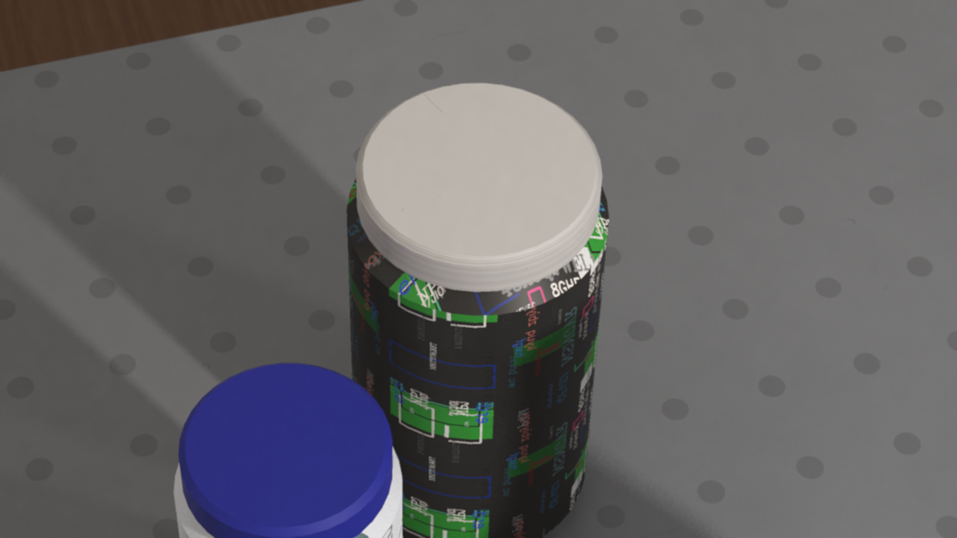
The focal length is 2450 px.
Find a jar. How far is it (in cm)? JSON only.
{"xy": [479, 304], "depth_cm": 69.3}
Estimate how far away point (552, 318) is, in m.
0.705
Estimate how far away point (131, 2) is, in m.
1.856
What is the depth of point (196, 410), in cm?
68.6
